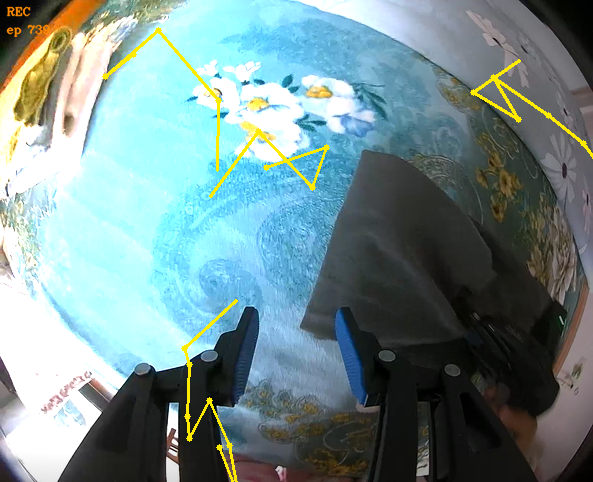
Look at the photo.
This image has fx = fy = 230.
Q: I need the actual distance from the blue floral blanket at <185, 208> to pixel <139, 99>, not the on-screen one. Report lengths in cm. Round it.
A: About 20 cm
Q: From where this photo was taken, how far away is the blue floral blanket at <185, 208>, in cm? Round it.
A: About 24 cm
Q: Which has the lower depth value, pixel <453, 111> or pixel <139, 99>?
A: Pixel <139, 99>
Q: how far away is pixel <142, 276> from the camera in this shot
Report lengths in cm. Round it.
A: About 24 cm
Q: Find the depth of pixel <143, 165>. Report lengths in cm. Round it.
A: About 23 cm
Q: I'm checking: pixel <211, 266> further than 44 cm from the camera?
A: No
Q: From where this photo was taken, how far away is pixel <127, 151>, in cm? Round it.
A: About 22 cm
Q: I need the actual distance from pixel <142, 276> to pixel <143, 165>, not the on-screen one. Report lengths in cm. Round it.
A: About 14 cm
